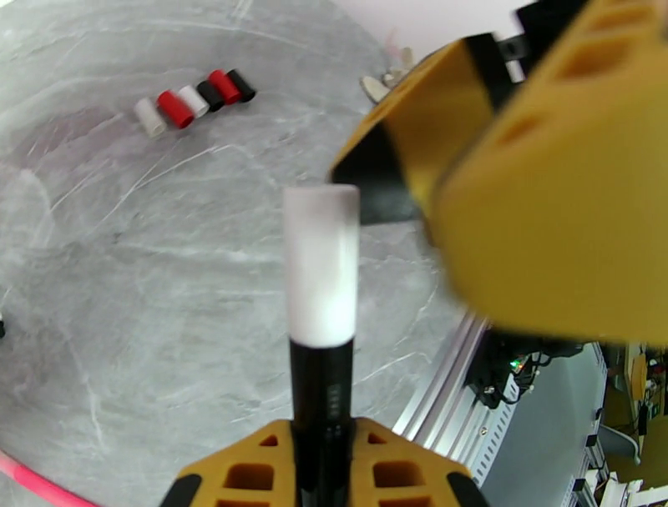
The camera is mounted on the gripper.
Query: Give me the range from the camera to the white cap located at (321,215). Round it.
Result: 6 centimeters.
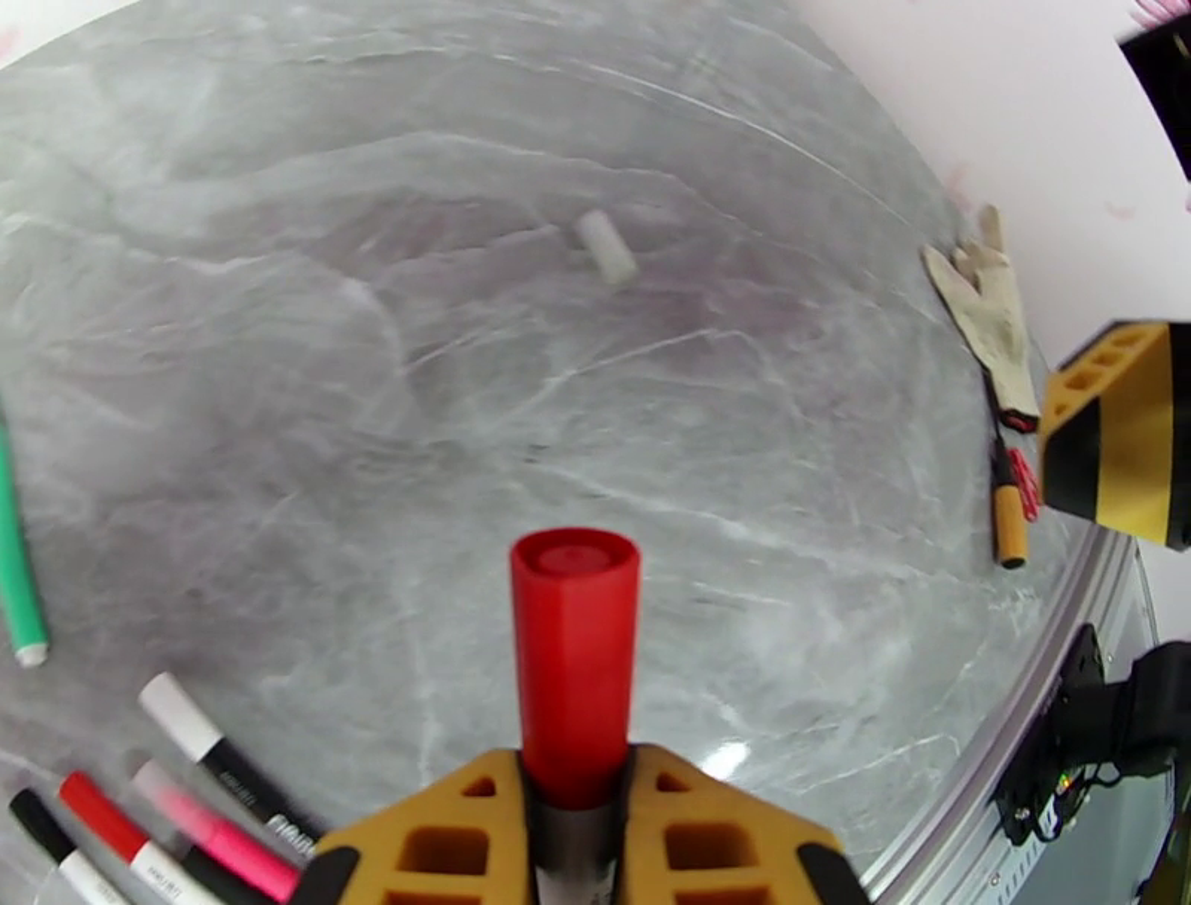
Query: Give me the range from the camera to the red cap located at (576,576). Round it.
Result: 7 centimeters.
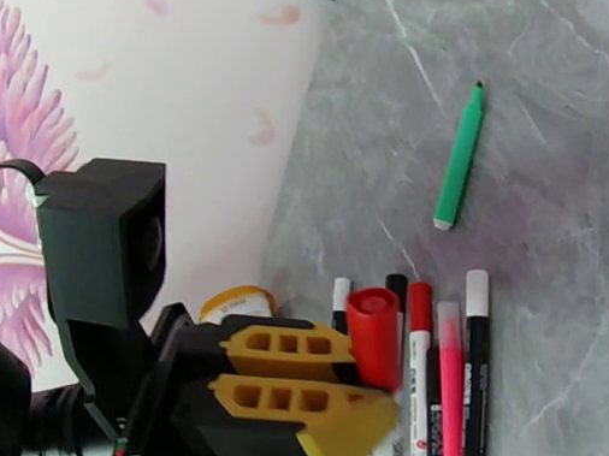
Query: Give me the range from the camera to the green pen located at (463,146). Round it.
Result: 37 centimeters.
